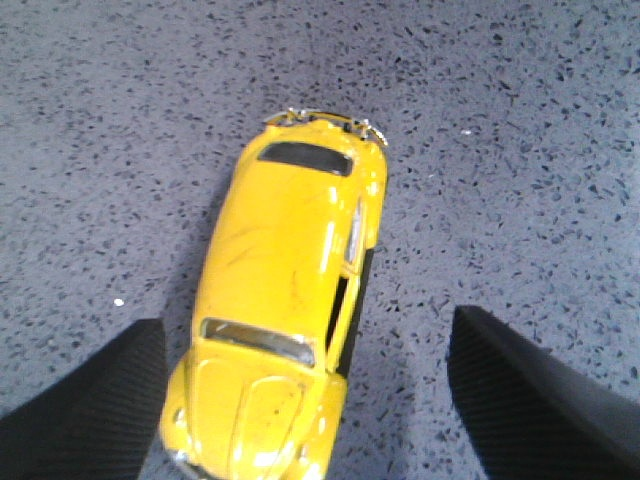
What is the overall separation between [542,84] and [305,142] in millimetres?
95

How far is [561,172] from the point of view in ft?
0.546

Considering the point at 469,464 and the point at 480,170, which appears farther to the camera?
the point at 480,170

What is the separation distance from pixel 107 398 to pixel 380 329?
97 millimetres

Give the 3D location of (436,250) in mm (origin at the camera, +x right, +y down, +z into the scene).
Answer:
(39, 11, 165)

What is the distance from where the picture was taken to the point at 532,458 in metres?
0.077

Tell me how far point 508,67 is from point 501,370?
126 millimetres

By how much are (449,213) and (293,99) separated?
71 mm

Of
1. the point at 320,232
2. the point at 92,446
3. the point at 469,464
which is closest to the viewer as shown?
the point at 92,446

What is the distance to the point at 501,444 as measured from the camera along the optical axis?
0.087 meters

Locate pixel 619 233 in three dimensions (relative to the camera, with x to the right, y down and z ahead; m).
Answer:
(0.097, 0.005, 0.160)

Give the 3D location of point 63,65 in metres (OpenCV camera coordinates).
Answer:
(-0.103, -0.061, 0.197)

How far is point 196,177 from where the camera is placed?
0.591 feet

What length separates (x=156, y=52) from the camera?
19.4cm

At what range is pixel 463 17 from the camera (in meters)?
0.183

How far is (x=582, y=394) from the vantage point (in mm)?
73

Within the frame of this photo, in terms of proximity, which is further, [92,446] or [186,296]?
[186,296]

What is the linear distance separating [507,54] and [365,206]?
88 mm

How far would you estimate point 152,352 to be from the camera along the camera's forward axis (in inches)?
3.94

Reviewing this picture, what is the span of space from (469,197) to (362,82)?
5.8 centimetres

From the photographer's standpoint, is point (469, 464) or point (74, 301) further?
point (74, 301)

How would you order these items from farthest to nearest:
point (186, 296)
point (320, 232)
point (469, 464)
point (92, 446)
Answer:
point (186, 296) > point (469, 464) > point (320, 232) > point (92, 446)

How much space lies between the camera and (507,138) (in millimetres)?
171
